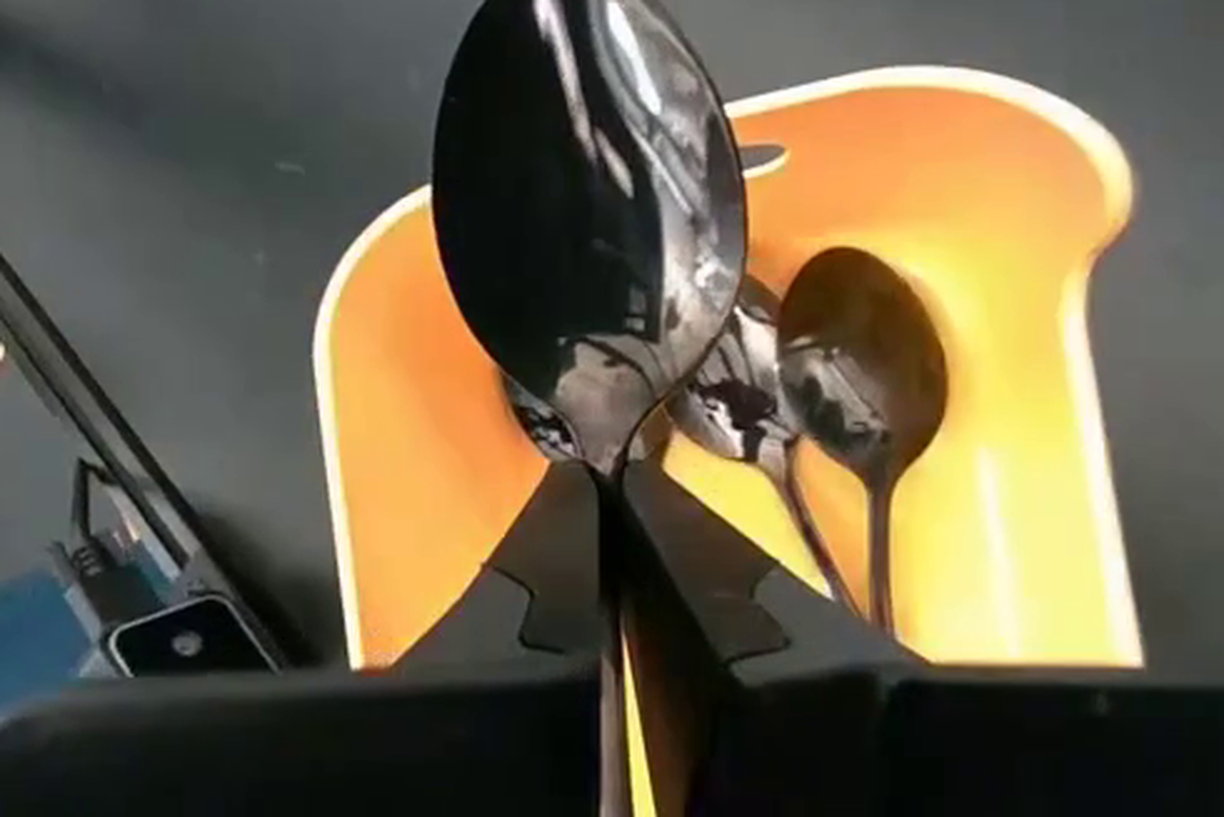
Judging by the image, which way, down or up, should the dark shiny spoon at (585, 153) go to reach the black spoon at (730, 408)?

Down

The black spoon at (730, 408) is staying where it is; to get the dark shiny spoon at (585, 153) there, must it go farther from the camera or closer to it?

Farther

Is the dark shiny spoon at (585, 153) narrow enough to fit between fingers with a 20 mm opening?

Nope

